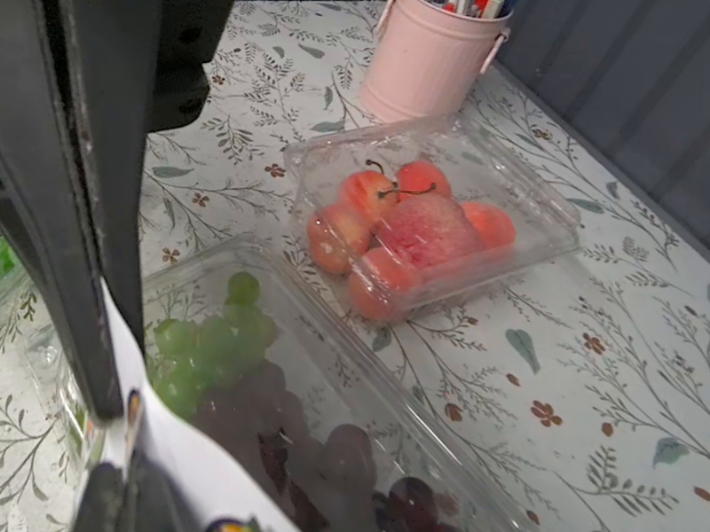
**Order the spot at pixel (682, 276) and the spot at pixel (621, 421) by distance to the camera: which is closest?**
The spot at pixel (621, 421).

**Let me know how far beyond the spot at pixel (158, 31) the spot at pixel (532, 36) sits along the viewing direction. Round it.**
0.67 m.

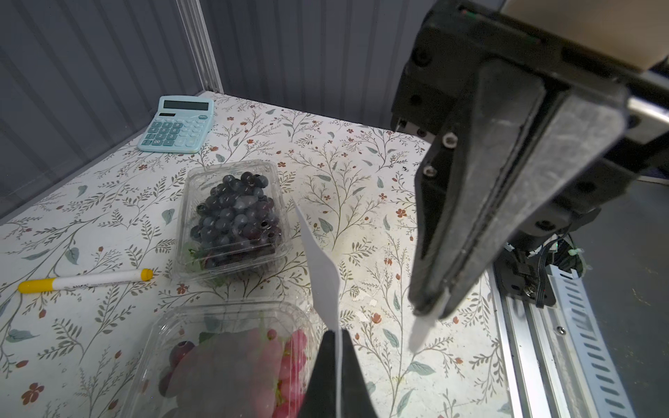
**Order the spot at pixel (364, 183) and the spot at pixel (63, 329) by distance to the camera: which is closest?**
The spot at pixel (63, 329).

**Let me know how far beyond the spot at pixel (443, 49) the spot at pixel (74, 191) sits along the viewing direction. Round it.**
0.31 m.

